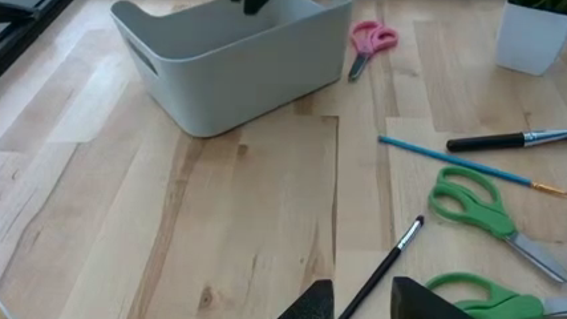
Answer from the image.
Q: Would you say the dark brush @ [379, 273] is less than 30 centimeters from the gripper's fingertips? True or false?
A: True.
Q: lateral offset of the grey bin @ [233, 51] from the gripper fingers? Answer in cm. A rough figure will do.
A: 8 centimeters left.
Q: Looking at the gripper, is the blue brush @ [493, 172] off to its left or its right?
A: Right.
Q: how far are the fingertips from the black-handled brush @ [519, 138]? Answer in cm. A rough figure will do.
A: Approximately 32 centimeters.
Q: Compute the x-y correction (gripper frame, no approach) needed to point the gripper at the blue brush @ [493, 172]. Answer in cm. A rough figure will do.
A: 13 centimeters right, then 3 centimeters down.
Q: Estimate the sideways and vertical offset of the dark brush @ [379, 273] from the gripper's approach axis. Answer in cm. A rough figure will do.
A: 3 centimeters right, then 8 centimeters down.
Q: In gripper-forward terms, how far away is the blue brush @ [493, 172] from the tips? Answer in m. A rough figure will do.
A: Approximately 0.25 meters.
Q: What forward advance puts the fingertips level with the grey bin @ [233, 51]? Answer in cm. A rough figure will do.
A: Approximately 26 centimeters.
